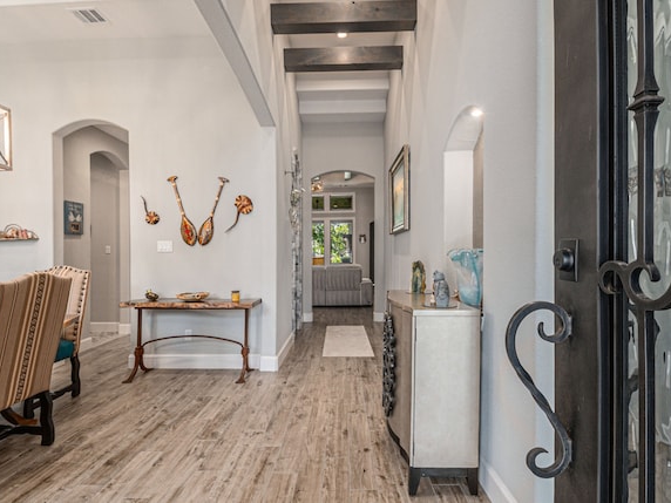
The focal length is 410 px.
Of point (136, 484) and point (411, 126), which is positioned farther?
point (411, 126)

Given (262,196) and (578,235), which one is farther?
(262,196)

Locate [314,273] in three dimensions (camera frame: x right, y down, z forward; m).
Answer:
(-0.45, 0.48, 8.73)

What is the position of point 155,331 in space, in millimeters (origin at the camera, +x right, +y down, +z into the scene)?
(-1825, 807, 4059)

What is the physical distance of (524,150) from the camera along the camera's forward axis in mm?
1519

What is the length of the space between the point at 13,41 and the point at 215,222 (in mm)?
2837

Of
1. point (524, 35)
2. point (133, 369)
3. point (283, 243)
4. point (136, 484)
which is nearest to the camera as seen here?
point (524, 35)

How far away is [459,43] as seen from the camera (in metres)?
2.36

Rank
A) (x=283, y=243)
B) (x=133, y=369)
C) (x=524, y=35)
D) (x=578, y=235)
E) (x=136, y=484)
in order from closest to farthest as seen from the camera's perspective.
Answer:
1. (x=578, y=235)
2. (x=524, y=35)
3. (x=136, y=484)
4. (x=133, y=369)
5. (x=283, y=243)

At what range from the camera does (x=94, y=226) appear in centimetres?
582

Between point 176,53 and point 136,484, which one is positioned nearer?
point 136,484

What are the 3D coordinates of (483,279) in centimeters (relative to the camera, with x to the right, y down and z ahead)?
(74, 14, 204)

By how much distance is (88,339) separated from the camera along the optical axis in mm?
4952

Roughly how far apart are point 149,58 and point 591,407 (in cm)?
469

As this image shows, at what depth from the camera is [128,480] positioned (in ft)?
6.63

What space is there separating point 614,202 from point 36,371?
2.77 meters

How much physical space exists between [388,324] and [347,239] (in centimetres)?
1049

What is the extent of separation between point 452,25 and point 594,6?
2.20 metres

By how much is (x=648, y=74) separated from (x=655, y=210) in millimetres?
172

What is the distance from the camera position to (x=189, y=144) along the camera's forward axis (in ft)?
13.4

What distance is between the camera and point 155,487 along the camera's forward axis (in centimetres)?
197

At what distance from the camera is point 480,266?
2.19 metres

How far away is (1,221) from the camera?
413 centimetres
